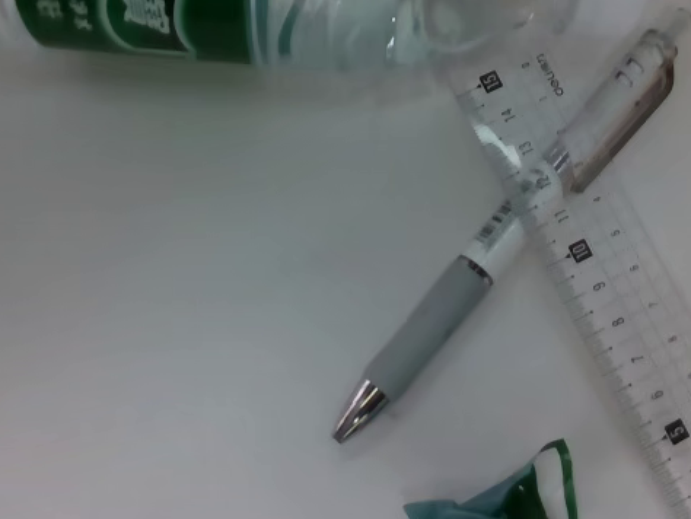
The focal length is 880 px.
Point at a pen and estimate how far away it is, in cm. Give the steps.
Pixel: (630, 94)
Edge pixels: (336, 423), (674, 44)
Size in the image = sqrt((674 - 336)^2 + (423 - 44)^2) = 508 px
Actual size: about 13.6 cm
Distance = focal length * actual size / size in the image = 880 * 13.6 / 508 = 23.6 cm
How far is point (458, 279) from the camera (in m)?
0.226
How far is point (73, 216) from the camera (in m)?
0.236
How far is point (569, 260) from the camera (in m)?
0.231
